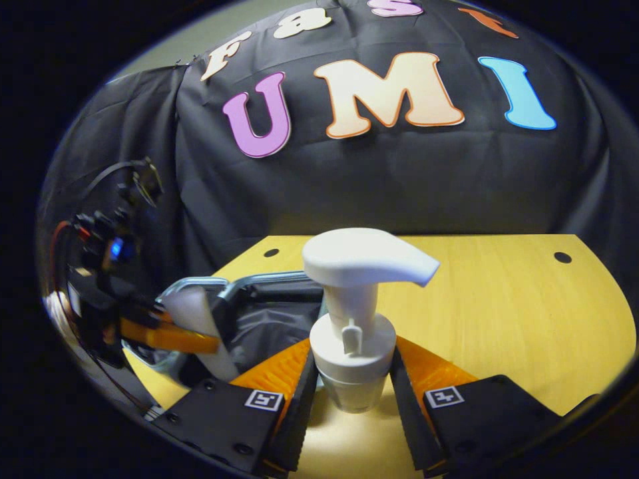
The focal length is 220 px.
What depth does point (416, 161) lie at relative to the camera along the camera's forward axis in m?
0.470

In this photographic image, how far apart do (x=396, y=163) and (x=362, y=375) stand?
21.37 inches

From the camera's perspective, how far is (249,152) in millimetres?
656

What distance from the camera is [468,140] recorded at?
37.8cm

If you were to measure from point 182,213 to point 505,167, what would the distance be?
53.41 inches

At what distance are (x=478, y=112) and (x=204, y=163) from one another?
100.8cm

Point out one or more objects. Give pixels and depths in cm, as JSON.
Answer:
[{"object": "pump bottle", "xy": [354, 313], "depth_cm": 7.8}]

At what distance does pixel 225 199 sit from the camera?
81.7 centimetres

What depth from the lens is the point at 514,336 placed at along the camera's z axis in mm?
185

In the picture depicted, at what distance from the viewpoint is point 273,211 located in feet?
2.420

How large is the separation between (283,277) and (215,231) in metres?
0.681

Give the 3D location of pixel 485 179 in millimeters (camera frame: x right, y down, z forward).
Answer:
(414, -184, 399)

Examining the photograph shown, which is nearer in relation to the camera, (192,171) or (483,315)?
(483,315)

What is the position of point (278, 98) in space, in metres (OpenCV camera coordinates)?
(-0.152, -0.499, 0.518)

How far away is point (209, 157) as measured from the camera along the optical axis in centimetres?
75.7

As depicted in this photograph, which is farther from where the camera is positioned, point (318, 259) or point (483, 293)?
point (483, 293)

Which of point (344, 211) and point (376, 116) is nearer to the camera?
point (376, 116)

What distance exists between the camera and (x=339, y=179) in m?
0.586
